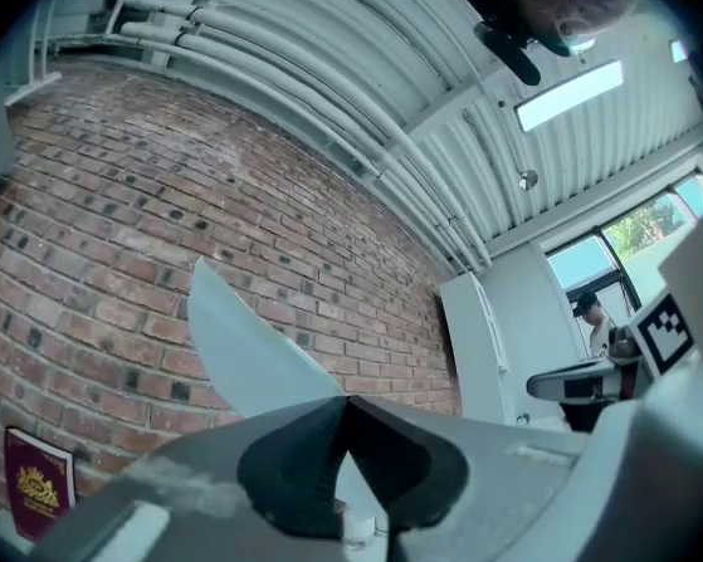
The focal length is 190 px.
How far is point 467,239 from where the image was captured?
6.126ft

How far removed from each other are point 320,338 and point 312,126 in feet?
4.309

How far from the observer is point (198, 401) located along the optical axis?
26.8 cm

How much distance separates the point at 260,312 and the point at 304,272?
0.702 feet

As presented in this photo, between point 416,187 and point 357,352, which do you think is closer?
point 357,352

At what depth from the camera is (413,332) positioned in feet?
3.081

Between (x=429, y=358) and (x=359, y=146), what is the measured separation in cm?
135.9

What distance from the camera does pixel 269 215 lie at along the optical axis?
61.7 cm

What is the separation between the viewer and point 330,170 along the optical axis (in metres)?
1.108

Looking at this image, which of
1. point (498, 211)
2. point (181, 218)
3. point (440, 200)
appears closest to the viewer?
point (181, 218)

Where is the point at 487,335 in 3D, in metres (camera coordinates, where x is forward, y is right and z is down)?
(0.949, 0.791, 0.297)

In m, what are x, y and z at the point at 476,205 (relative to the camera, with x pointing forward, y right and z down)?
(1.826, 1.347, -0.837)

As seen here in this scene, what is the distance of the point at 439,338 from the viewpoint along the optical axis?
113.9 cm

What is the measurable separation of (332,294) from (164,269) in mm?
502

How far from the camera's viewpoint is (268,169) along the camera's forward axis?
721 millimetres

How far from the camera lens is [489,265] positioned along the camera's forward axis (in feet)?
6.643

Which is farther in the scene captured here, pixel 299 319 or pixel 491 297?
pixel 491 297
